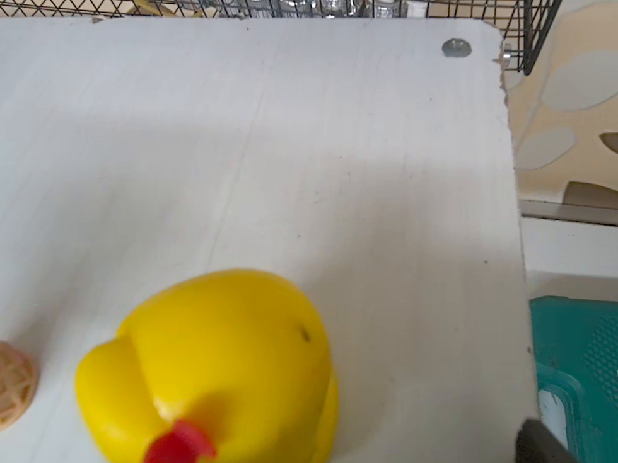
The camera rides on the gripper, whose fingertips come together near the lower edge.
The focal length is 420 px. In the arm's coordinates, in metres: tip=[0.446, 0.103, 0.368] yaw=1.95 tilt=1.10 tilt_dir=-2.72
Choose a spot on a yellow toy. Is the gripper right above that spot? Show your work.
Yellow toy: at (217, 361)
Spot straight below the gripper: (354, 458)
Gap right in the image ~ -0.017 m
Gap up in the image ~ 0.006 m
Image right, in the arm's axes = (cos(yaw), sin(yaw)) = (cos(1.95), sin(1.95)) = (-0.370, 0.929)
Image up, in the arm's axes = (-sin(yaw), cos(yaw)) = (-0.929, -0.370)
Move = gap right * image right + gap up * image up = -0.017 * (-0.370, 0.929) + 0.006 * (-0.929, -0.370) = (0.001, -0.018) m
Target = tip + move = (0.446, 0.103) + (0.001, -0.018) = (0.447, 0.085) m
Distance to move = sqrt(0.001**2 + (-0.018)**2) = 0.018 m
Lined up (within 0.02 m)? 0.018 < 0.02, so yes
